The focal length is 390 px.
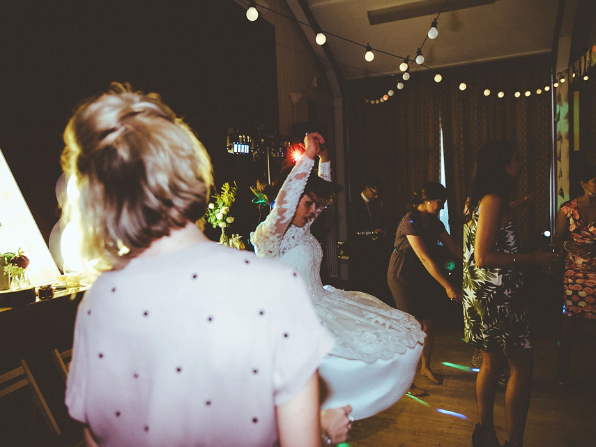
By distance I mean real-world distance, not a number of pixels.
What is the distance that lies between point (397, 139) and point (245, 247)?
191 inches

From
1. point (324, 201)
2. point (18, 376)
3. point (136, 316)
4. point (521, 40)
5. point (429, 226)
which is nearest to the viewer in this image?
point (136, 316)

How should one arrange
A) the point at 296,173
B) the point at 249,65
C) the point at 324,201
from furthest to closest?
the point at 249,65
the point at 324,201
the point at 296,173

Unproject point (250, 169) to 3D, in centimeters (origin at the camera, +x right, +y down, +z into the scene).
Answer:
(-64, -74, 537)

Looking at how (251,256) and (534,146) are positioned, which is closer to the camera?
(251,256)

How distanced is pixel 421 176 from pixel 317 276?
6440 millimetres

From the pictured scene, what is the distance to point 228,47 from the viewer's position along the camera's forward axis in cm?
495

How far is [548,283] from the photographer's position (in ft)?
15.2

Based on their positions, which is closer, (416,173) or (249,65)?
(249,65)

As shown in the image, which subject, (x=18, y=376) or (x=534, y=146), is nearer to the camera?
(x=18, y=376)

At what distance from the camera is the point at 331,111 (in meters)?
8.41

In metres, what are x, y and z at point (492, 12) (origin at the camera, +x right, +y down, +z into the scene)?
(3.25, -3.52, 6.49)

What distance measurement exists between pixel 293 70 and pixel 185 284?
671cm

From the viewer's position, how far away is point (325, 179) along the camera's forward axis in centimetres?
242

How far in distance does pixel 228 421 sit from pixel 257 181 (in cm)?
461

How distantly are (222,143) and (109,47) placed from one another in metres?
1.64

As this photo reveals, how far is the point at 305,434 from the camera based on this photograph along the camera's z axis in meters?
0.71

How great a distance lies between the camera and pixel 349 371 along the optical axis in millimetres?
1613

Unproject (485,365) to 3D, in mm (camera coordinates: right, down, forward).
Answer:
(1073, 813, 2224)

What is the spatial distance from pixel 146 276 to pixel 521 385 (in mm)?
2168

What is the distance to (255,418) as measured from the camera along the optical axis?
72cm

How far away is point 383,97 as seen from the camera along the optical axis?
8.10 m

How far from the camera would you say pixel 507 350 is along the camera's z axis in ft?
6.95
